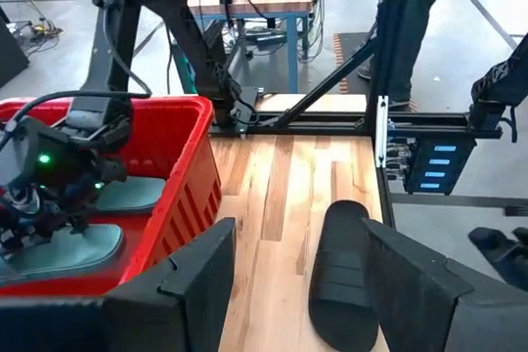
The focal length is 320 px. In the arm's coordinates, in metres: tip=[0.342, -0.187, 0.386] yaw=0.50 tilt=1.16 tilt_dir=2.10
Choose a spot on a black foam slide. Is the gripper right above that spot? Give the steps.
Black foam slide: at (342, 269)
Spot straight below the gripper: below the image
Gap right in the image ≈ 0.070 m
Gap up in the image ≈ 0.177 m
Image right, in the arm's axes = (cos(yaw), sin(yaw)) = (cos(0.50), sin(0.50)) = (0.878, 0.479)
Image up, in the arm's axes = (-sin(yaw), cos(yaw)) = (-0.479, 0.878)
Move = gap right × image right + gap up × image up = 0.070 × (0.878, 0.479) + 0.177 × (-0.479, 0.878) = (-0.023, 0.189) m
Target = tip + move = (0.342, -0.187) + (-0.023, 0.189) = (0.319, 0.002) m
Length of the move = √((-0.023)² + 0.189²) = 0.190 m
Lined up (within 0.02 m)? 0.190 ≥ 0.02, so no
